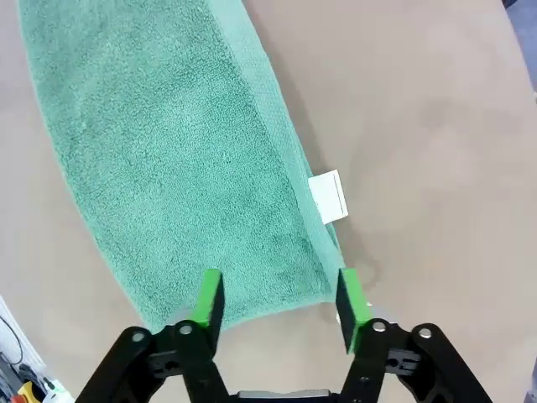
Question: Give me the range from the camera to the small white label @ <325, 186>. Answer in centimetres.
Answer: 19.1 cm.

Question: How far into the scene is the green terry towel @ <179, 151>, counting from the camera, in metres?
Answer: 0.195 m.

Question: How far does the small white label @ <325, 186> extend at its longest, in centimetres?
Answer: 3.1 cm.

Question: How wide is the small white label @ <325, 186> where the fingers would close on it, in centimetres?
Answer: 1.9 cm.

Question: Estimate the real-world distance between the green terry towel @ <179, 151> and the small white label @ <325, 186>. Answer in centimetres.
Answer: 9.8 cm.

